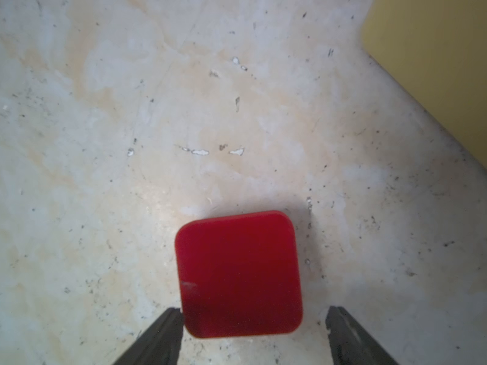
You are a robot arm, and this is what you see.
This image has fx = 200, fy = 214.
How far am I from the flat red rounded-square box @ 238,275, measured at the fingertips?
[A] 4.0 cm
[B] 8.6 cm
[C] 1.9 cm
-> [C]
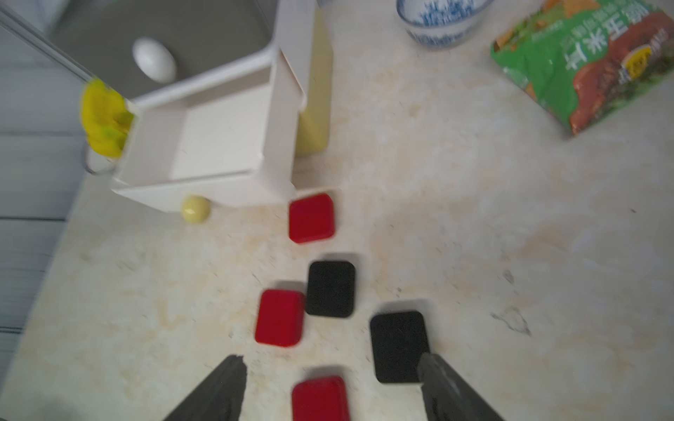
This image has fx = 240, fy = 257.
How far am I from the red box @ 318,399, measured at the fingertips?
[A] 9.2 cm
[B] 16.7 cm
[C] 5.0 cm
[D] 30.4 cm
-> [B]
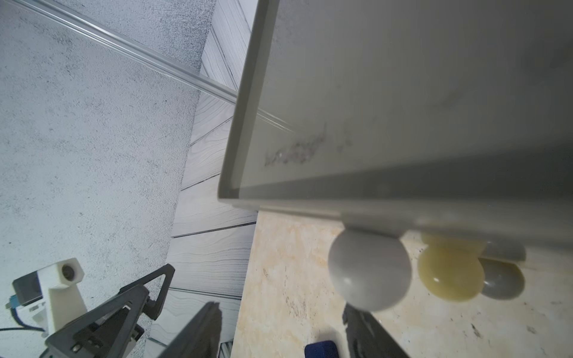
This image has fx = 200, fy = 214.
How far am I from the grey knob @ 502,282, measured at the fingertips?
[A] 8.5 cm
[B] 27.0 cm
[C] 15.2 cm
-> [C]
